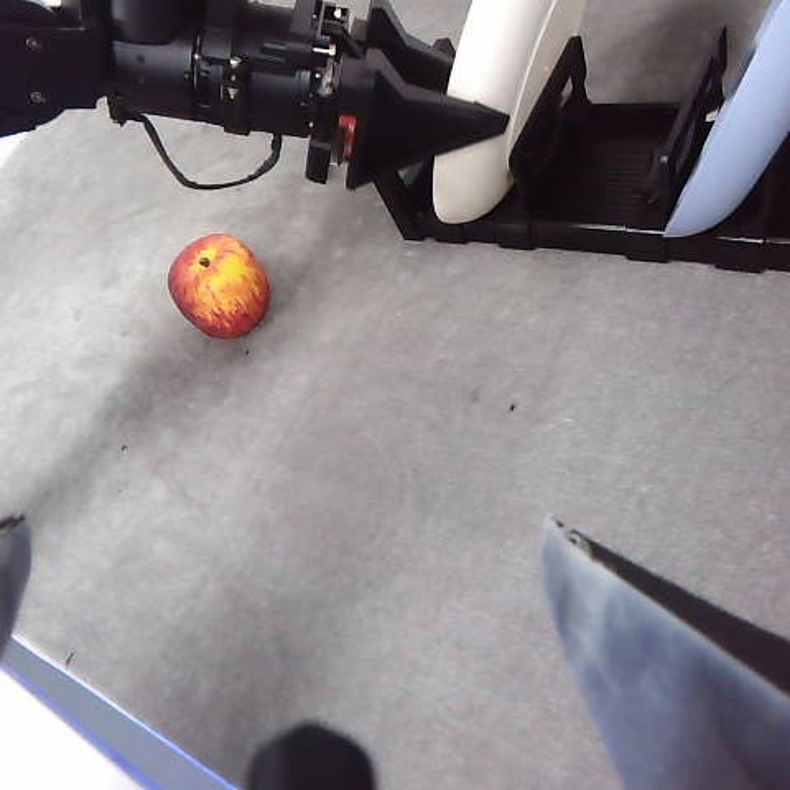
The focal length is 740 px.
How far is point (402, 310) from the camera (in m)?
0.514
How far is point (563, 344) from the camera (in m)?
0.441
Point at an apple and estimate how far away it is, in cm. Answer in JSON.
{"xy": [218, 280], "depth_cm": 53.2}
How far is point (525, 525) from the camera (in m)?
0.397
